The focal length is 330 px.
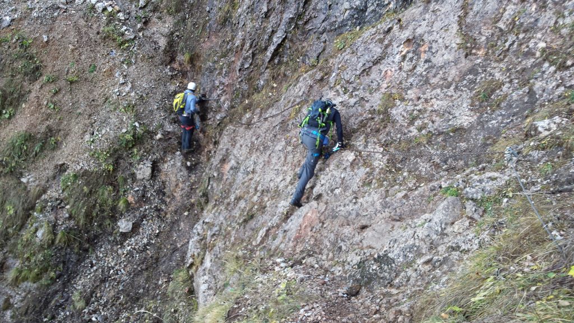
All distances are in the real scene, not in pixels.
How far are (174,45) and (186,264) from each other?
7.61 meters

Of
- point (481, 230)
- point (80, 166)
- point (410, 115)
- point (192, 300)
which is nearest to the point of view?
point (481, 230)

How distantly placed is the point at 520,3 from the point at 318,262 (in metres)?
5.93

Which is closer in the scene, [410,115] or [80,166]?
[410,115]

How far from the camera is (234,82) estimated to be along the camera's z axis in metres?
10.5

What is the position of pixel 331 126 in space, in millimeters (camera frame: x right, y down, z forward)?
(920, -733, 6996)

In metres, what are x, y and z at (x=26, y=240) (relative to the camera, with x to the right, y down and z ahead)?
(-7.41, 2.26, 9.52)

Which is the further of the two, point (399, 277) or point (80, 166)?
point (80, 166)

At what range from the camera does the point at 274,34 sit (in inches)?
384

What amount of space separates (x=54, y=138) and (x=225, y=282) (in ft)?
25.2

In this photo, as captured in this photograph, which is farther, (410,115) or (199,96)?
(199,96)

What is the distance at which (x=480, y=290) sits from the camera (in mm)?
3633

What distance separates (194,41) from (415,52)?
783 cm

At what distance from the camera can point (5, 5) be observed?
458 inches

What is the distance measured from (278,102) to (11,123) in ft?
28.9

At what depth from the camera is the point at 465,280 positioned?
3932 millimetres

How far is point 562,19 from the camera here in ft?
17.9

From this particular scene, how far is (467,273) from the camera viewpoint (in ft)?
13.1

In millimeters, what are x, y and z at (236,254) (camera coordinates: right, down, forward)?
(-1128, 2085, 7520)

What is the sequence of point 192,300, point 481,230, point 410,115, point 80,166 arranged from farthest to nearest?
point 80,166
point 192,300
point 410,115
point 481,230

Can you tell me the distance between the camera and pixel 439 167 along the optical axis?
5816 mm

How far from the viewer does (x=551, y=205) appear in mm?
4027

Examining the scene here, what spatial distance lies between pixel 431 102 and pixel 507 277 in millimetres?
3806
